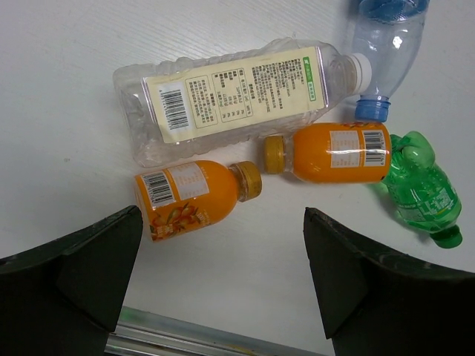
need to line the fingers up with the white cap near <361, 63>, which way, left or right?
right

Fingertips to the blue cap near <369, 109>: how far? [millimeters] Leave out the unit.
227

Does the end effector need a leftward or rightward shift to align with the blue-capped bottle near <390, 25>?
right

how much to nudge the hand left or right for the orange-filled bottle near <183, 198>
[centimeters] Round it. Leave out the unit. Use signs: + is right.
-4

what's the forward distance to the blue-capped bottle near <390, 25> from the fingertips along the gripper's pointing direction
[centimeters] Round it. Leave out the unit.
21

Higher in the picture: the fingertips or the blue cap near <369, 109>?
the blue cap near <369, 109>

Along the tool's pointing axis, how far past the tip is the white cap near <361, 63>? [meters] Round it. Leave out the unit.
0.18

